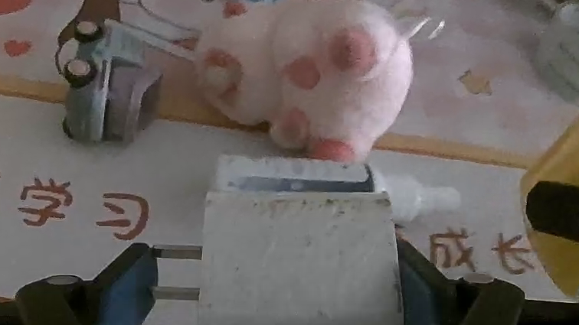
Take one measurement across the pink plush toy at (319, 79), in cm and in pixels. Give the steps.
Physical size ≈ 10.5 cm
Edges: (199, 79), (410, 79)
Apparent size = 410 - 199 = 211 px
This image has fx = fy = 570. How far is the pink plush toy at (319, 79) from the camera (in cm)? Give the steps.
Distance = focal length · physical size / apparent size = 570 · 10.5 / 211 = 28.4 cm
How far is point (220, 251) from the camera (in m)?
0.133
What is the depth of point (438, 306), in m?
0.103
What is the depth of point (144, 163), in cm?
27.3
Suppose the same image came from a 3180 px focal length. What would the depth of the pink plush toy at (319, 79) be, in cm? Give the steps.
Distance = focal length · physical size / apparent size = 3180 · 10.5 / 211 = 158.2 cm
